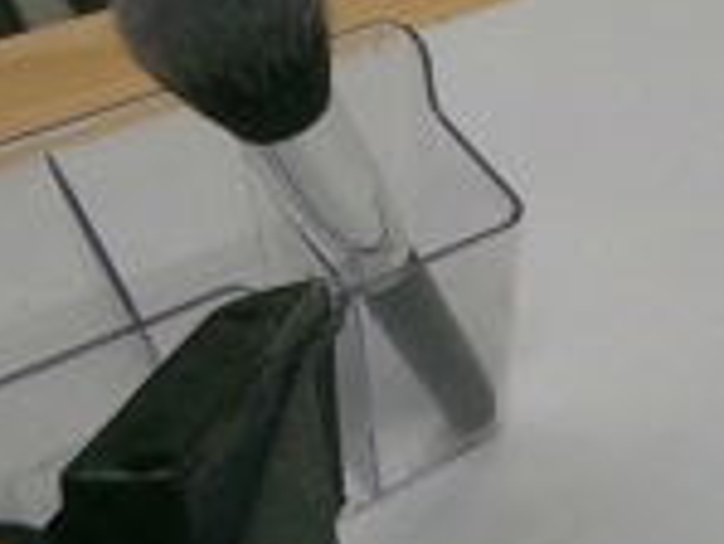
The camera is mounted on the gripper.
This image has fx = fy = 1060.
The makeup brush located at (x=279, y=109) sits 7.1 in from the camera.
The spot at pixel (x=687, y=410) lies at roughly 11.6 in from the camera.
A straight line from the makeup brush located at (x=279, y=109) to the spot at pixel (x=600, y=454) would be 6.1 in long.
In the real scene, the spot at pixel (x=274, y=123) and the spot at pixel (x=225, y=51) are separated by 0.8 in, point to point.
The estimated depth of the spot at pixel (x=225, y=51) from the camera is 6.5 in.
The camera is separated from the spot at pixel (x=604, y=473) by 11.1 in.
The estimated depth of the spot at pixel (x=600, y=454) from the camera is 11.3 in.
